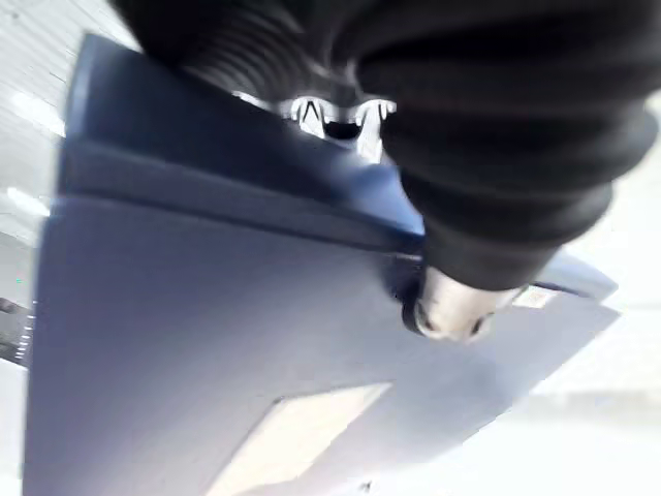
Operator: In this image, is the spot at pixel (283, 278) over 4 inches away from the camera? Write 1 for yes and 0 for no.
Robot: 0
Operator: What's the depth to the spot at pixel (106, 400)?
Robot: 3.3 inches or so.
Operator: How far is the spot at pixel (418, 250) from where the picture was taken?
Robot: About 3.4 inches from the camera.
